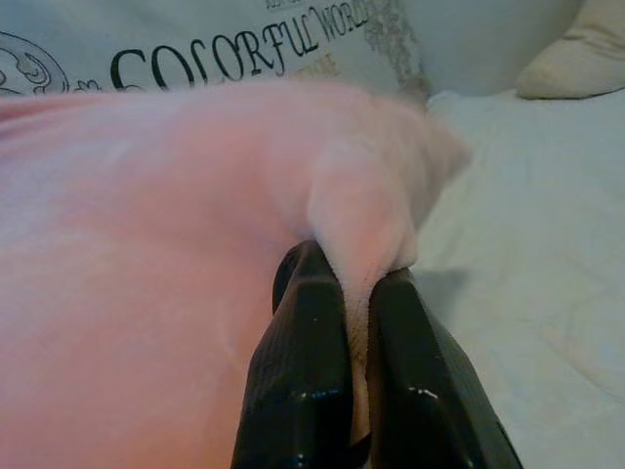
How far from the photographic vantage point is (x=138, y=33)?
37.1cm

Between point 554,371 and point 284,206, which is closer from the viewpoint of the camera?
point 284,206

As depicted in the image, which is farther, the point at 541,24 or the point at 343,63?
the point at 541,24

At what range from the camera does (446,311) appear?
39.2 cm

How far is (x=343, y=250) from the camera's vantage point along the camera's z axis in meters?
0.078

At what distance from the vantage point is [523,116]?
0.823 m

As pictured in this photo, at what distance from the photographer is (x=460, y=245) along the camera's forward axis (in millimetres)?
482

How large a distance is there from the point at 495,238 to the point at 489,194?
11.6 cm

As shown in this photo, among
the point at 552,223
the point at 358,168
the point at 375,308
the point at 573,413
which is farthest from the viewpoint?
the point at 552,223

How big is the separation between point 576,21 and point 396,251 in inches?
42.07

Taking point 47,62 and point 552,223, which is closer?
point 47,62

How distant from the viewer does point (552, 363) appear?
312 mm

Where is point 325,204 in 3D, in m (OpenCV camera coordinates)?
(0.003, -0.006, 0.090)

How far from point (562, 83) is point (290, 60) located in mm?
623

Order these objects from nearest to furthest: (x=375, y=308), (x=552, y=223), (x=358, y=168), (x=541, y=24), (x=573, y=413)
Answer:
(x=375, y=308), (x=358, y=168), (x=573, y=413), (x=552, y=223), (x=541, y=24)

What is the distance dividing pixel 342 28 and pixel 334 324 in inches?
30.45

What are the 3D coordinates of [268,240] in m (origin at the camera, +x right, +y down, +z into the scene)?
(-0.013, 0.002, 0.114)

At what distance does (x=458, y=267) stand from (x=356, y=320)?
0.408m

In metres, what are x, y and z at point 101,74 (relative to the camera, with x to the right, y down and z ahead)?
(-0.180, -0.135, 0.335)

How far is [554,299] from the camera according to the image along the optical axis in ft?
1.219

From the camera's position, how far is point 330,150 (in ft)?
0.351

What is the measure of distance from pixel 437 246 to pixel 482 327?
0.480ft

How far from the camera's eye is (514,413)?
0.932 ft
